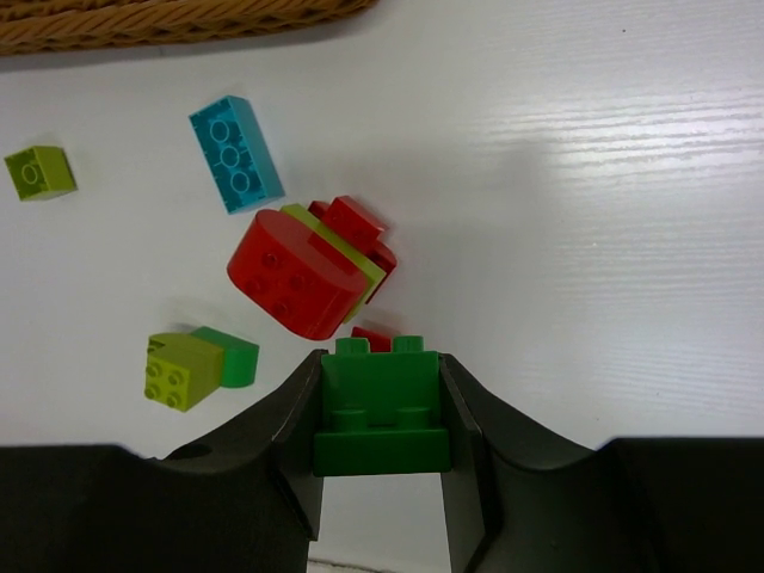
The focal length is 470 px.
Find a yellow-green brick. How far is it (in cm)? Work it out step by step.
Position in the image: (41, 173)
Edges: (14, 182), (68, 163)
Apparent size = √((68 − 14)² + (182 − 163)²) = 57 px
Actual size ≈ 3.9 cm
Distance from the camera = focal length × actual size / apparent size = 470 × 3.9 / 57 = 32.2 cm
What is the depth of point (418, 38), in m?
0.256
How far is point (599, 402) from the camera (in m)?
0.280
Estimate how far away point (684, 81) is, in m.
0.228
